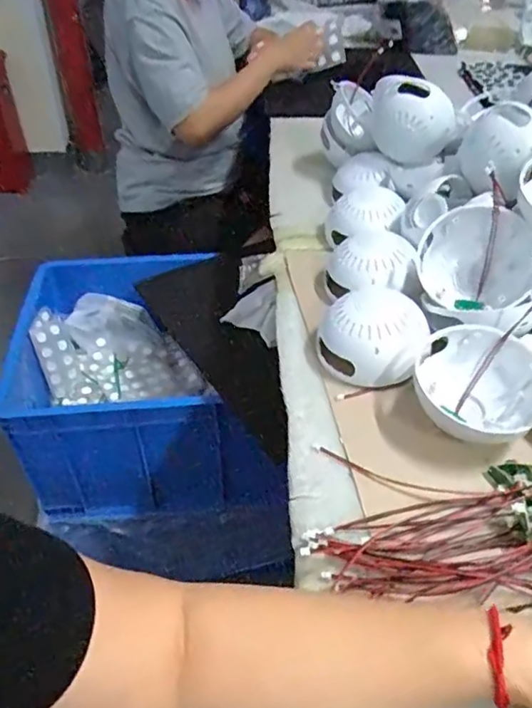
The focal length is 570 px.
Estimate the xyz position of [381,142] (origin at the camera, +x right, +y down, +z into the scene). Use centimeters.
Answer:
(15.3, -28.2, 75.5)

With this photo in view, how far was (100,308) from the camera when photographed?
3.549ft

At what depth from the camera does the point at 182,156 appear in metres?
1.146

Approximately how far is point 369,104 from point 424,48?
1.821ft

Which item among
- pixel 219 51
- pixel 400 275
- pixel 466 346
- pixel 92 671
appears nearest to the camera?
pixel 92 671

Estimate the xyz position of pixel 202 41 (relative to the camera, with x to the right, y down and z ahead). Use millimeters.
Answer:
(-123, -603, 1093)

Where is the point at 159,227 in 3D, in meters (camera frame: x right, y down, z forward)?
(-0.235, -0.279, 1.251)

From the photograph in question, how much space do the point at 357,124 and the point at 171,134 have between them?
423 millimetres

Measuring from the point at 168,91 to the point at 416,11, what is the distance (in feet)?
1.833

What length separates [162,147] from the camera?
111.6cm

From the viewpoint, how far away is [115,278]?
1.088 meters

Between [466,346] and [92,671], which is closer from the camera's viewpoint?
[92,671]

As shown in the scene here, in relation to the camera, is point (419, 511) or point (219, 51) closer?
point (419, 511)

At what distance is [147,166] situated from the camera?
1147 mm

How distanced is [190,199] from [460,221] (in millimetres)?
755

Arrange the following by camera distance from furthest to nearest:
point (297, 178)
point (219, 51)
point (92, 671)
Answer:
point (219, 51), point (297, 178), point (92, 671)

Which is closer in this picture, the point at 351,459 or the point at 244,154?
the point at 351,459

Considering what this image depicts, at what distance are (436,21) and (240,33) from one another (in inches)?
16.16

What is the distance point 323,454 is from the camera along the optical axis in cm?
49.6

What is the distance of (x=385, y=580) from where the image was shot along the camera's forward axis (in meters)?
0.408

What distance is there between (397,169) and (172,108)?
478mm

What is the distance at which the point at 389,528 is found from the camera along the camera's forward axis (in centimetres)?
43.9

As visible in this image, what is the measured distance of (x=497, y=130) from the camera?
594 millimetres
